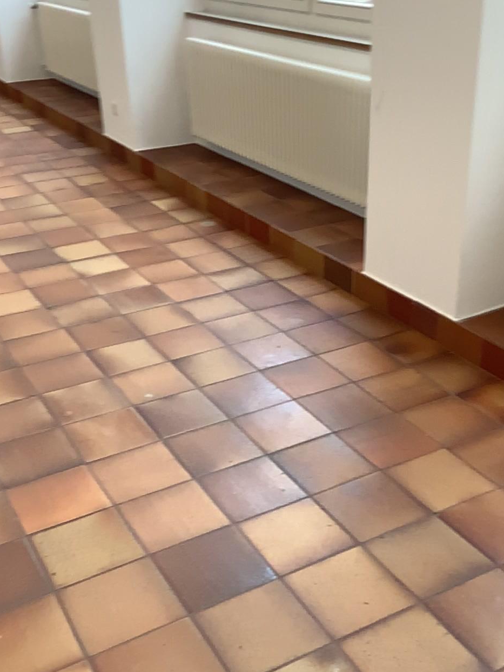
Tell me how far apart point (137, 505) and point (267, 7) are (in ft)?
11.4

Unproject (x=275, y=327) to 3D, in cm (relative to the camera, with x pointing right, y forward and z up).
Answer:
(9, 350, 3)

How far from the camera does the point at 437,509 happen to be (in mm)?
2373

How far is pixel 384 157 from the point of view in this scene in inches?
128

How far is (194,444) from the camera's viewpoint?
2718 mm

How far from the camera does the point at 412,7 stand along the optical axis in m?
2.98

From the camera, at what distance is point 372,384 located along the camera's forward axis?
3041 mm

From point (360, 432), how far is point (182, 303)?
1.29 m

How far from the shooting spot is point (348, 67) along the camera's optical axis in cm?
425

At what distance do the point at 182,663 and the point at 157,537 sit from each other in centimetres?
47

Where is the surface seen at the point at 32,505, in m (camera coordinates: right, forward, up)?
(-0.62, 2.45, -0.48)

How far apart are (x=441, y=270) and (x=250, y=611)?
1.68 meters

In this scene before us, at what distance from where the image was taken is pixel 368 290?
3774 millimetres

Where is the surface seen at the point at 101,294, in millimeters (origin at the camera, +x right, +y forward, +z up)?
(-672, 3873, 182)

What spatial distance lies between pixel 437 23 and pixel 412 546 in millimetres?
1793

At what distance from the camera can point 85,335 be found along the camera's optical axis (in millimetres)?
3484

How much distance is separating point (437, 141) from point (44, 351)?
1.68 meters

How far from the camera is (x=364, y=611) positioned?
6.64 feet
